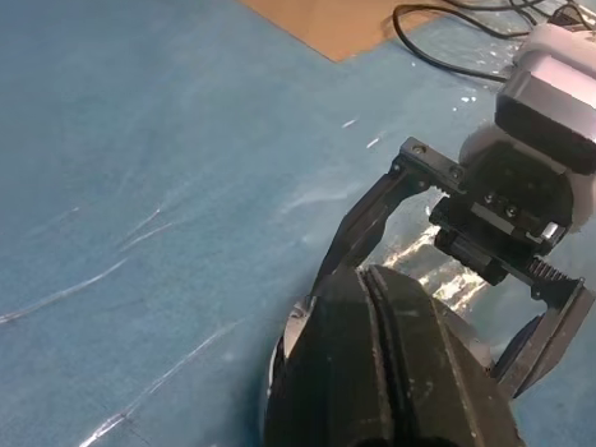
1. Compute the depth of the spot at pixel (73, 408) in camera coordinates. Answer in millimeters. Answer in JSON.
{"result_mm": 184}
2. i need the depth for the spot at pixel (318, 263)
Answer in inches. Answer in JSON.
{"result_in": 11}
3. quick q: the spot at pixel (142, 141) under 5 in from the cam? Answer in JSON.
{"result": false}
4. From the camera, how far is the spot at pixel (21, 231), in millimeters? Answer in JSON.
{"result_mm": 230}
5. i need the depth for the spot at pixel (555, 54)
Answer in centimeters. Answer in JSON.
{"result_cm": 15}
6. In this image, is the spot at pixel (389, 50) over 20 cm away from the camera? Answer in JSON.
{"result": true}
